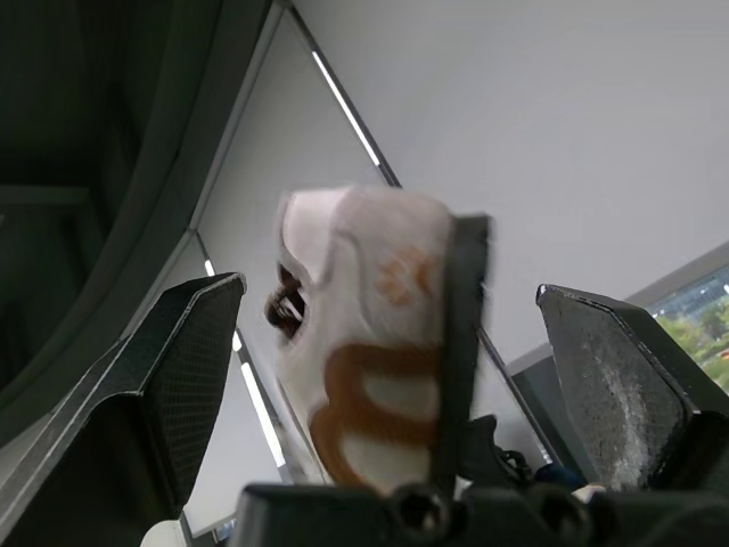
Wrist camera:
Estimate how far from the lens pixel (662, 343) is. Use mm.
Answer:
70
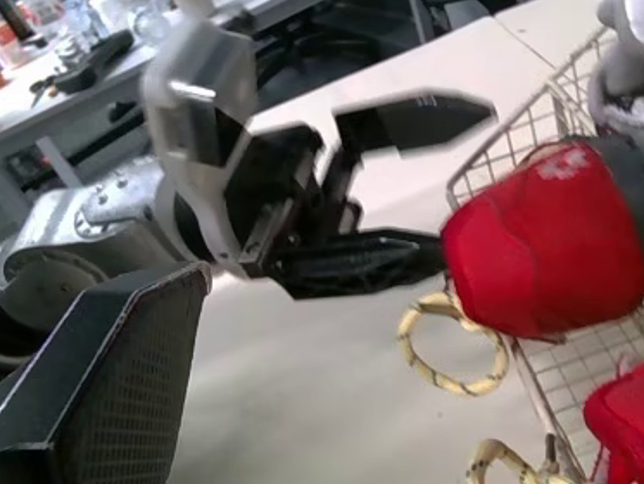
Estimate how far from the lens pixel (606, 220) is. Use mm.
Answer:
194
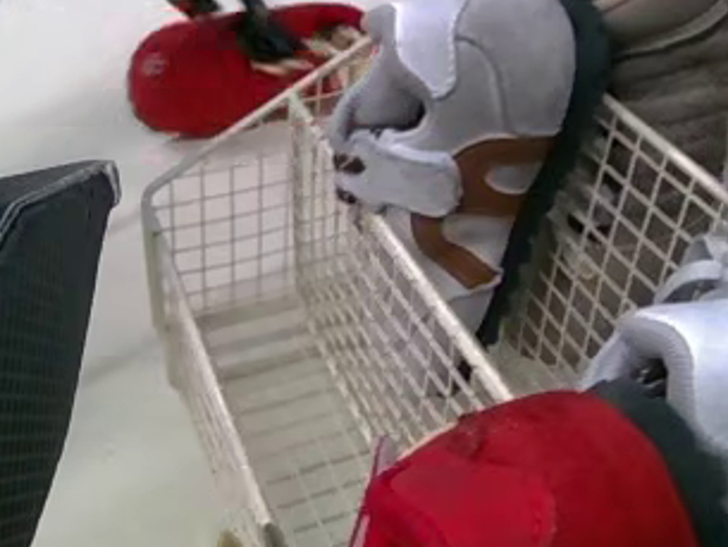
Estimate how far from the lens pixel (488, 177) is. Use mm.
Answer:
291
